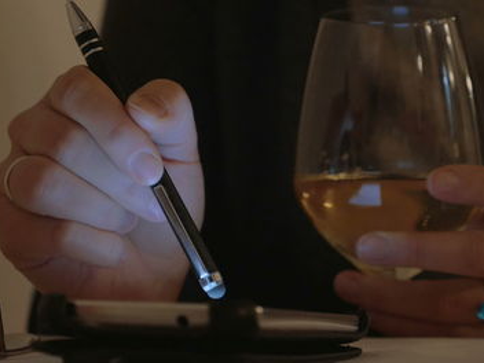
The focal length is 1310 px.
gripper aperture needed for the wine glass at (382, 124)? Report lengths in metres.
0.079 metres

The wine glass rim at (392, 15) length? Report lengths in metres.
0.061 metres

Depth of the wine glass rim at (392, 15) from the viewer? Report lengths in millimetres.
608 millimetres

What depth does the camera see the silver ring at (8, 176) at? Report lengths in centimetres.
61.1 centimetres

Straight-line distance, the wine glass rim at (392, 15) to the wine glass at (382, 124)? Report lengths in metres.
0.062 metres

